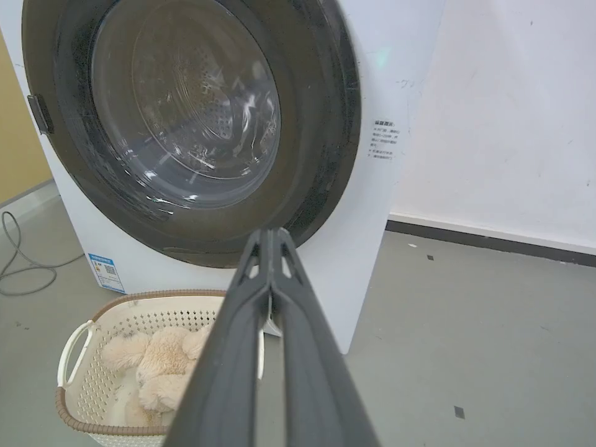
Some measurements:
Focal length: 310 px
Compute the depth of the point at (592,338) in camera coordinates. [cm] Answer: 75.4
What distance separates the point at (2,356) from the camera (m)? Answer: 0.568
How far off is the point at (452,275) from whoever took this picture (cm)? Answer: 90.3
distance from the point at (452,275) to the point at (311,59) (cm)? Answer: 78.7
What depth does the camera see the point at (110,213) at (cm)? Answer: 50.7
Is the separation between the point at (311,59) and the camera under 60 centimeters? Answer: Yes.
